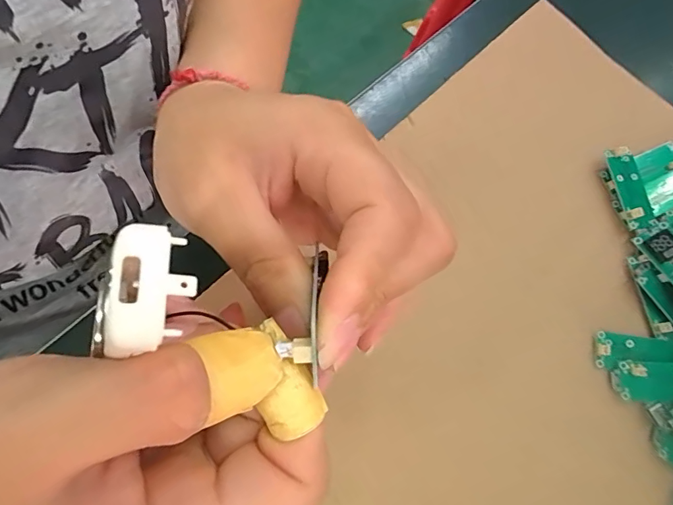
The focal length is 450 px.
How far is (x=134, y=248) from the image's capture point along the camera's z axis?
0.09m

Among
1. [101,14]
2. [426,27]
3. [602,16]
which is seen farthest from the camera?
[426,27]

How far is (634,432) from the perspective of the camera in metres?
0.22

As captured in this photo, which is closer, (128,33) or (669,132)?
(128,33)

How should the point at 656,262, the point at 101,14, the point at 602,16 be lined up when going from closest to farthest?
the point at 101,14
the point at 656,262
the point at 602,16

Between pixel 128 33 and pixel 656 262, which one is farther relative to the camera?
pixel 656 262

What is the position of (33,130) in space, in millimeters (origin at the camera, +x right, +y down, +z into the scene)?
(-111, -45, 168)

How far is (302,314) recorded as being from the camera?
0.400 ft

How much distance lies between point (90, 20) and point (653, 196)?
28.5 cm

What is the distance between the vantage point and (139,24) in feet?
0.56

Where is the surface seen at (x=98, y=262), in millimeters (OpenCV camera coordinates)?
(-137, 6, 264)

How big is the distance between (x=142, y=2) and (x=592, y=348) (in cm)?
25.5

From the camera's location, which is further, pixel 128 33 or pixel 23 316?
pixel 23 316

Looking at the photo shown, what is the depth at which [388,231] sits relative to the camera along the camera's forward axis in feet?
0.36

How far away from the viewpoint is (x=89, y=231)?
204 millimetres

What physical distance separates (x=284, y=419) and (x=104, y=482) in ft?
0.13

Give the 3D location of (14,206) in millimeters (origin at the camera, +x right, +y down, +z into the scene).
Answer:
(-122, -17, 175)

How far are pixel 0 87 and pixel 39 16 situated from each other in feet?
0.09

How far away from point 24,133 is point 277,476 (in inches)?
5.89

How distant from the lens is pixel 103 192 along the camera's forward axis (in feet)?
0.67

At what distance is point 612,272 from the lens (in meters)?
0.24

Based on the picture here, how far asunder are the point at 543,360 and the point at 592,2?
0.968 feet

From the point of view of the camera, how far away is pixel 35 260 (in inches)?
7.50
